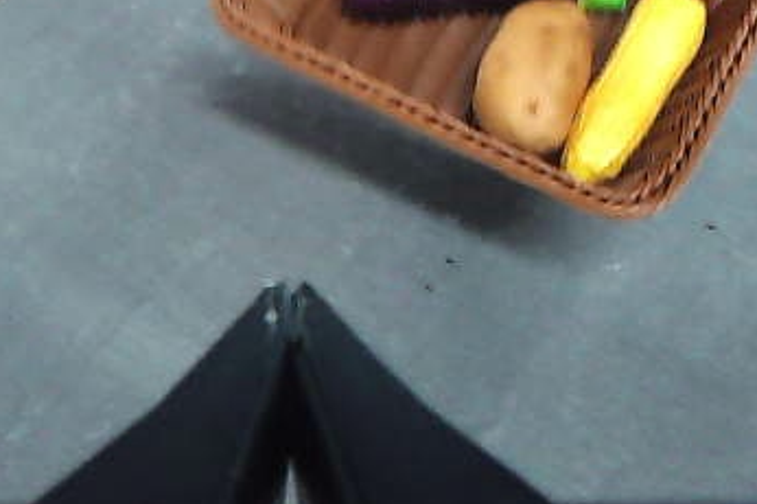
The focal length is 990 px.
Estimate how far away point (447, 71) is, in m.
0.663
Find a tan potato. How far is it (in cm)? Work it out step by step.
Position in the image: (537, 64)
Edge pixels: (486, 48), (585, 89)
Apparent size = sqrt((585 - 486)**2 + (89 - 48)**2) = 107 px
Physical size ~ 6.4 cm
Distance = focal length * physical size / apparent size = 990 * 6.4 / 107 = 59.2 cm
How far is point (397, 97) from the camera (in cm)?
57.7
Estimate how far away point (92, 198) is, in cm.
75.0
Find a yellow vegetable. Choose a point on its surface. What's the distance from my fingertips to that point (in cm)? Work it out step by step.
Where the fingertips would meet: pixel (286, 316), depth ~ 13.3 cm
Yellow vegetable: pixel (661, 36), depth ~ 57.8 cm
Forward = object depth - fingertip depth = 57.8 - 13.3 = 44.5 cm
Right of the fingertips ~ 21.7 cm
Down from the fingertips ~ -7.3 cm
Total distance = sqrt(forward**2 + right**2 + down**2) = sqrt(44.5**2 + 21.7**2 + (-7.3)**2) = 50.0 cm
